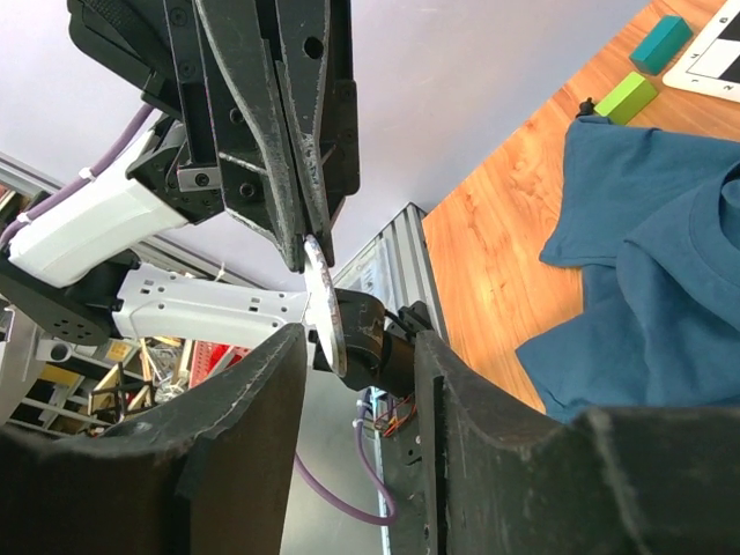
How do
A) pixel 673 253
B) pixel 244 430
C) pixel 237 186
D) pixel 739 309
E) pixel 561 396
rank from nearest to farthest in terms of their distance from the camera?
1. pixel 244 430
2. pixel 237 186
3. pixel 739 309
4. pixel 673 253
5. pixel 561 396

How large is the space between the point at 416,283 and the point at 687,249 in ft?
1.251

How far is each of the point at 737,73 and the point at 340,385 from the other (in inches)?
22.50

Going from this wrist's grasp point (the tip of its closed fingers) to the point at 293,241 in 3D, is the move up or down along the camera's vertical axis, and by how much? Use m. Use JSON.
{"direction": "up", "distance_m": 0.028}

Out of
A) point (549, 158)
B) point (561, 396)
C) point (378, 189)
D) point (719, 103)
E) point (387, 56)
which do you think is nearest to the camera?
point (561, 396)

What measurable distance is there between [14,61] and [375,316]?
55.0cm

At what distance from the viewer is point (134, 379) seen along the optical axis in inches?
141.72

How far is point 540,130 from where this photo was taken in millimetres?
613

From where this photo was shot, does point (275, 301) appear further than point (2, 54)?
No

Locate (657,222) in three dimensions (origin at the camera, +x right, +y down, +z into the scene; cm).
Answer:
(21.2, -4.0, 35.9)

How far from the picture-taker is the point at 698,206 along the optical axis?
13.51 inches

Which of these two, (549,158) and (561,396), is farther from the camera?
(549,158)

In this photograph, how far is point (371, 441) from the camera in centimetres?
59.5

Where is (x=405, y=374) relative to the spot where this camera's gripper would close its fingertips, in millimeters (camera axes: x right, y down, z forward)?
(41, 86, 382)

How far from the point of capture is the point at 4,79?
0.627 m

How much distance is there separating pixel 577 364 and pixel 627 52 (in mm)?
389

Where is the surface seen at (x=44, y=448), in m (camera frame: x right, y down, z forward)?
(-0.027, 0.014, 0.041)

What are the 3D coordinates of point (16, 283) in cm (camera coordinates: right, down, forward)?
(-29.8, 0.5, 42.0)

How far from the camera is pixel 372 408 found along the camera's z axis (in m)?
0.617

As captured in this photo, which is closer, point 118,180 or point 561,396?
point 118,180

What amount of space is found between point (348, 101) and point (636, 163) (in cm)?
32.7

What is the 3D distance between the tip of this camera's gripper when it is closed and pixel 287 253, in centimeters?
3.3

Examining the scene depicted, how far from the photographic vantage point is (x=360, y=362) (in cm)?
49.8

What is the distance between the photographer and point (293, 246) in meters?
0.149

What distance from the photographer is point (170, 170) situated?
314 mm

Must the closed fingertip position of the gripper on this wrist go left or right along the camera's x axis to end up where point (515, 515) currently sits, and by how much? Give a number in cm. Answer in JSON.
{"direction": "right", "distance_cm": 1.7}

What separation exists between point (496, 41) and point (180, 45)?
54.1 centimetres
